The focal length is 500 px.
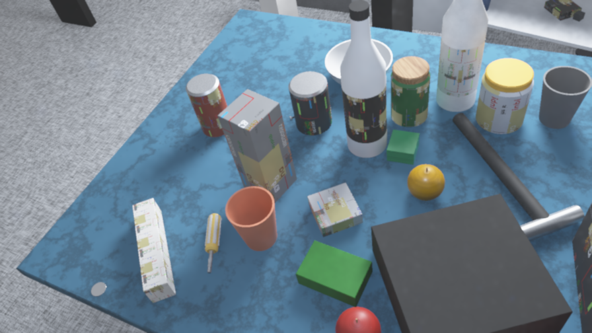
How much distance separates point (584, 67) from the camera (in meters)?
1.009

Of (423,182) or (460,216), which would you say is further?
(423,182)

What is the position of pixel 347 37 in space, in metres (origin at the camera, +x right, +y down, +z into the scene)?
(0.125, -0.310, 1.193)

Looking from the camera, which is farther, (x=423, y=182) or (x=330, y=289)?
(x=423, y=182)

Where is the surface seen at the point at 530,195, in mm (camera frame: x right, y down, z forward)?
(381, 47, 806)

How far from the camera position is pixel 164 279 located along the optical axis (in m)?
0.784

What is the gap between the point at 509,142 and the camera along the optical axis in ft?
2.998

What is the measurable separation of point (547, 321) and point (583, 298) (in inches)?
3.65

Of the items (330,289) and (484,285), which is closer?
(484,285)

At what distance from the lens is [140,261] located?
2.665 ft

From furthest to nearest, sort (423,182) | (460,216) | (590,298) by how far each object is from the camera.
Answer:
1. (423,182)
2. (460,216)
3. (590,298)

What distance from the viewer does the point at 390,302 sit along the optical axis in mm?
749

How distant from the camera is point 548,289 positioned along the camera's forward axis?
2.144ft

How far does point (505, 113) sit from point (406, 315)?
0.432 meters

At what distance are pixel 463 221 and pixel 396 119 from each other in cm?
29.5

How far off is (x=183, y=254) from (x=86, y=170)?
1.316m

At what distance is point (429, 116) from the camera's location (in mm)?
986

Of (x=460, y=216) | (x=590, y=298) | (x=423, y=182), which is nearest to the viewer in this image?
(x=590, y=298)

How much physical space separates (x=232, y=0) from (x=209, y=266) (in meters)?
2.155

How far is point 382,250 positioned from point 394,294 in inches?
2.62

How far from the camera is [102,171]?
102.2 cm

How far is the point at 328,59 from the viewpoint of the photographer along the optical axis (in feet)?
3.552

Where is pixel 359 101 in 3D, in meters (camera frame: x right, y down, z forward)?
(0.107, -0.109, 0.834)
